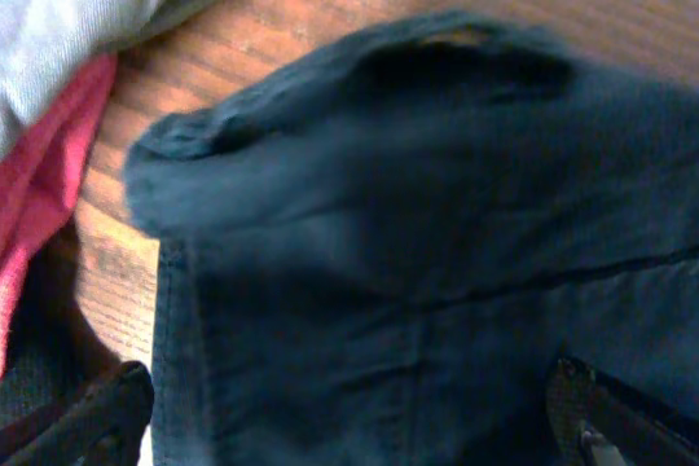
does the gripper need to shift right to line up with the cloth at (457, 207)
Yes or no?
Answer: Yes.
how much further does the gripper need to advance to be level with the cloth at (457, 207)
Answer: 4.4 cm.
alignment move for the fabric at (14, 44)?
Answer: Left by 6.3 cm, then up by 7.0 cm.
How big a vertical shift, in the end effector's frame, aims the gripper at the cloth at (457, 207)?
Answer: Up by 2.4 cm.
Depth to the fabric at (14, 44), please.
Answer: 8.0 cm.
